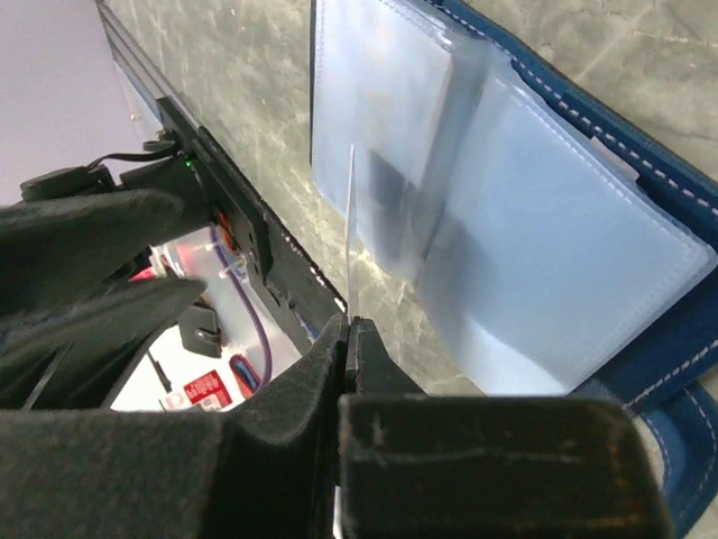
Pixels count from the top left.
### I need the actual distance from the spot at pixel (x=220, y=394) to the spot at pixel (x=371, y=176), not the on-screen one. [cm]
65.1cm

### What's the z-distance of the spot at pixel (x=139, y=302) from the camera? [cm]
12.9cm

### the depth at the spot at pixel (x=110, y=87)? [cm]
60.3cm

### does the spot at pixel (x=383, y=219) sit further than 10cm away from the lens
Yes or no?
yes

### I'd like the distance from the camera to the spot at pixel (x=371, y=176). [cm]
17.0cm

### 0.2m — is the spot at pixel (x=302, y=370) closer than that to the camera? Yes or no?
yes

